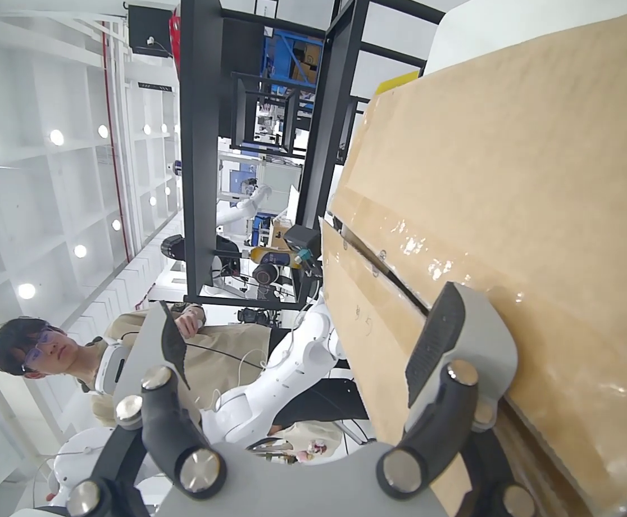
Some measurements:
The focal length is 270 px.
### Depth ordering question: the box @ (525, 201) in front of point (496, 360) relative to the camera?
no

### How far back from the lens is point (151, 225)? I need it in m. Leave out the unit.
5.513

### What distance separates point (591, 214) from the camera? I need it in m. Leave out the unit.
0.077

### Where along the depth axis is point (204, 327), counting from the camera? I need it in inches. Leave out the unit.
36.8

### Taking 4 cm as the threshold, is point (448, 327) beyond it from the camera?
yes

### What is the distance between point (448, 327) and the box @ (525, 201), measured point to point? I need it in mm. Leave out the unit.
57

